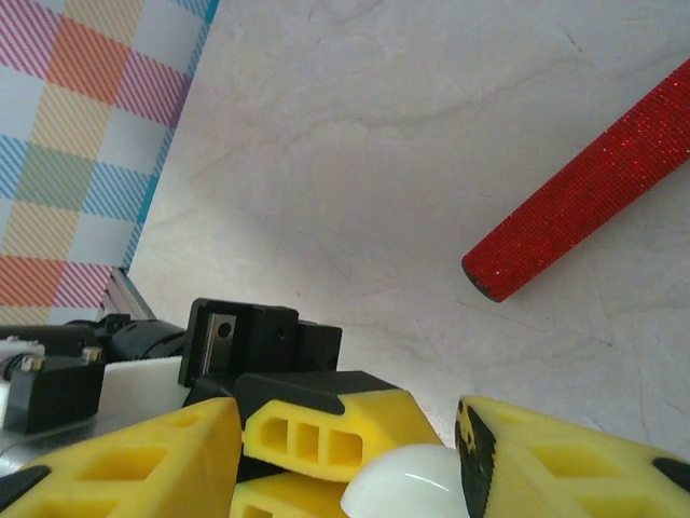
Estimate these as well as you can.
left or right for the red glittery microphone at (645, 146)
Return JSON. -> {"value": "right"}
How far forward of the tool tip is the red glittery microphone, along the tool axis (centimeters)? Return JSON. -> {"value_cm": 15.3}
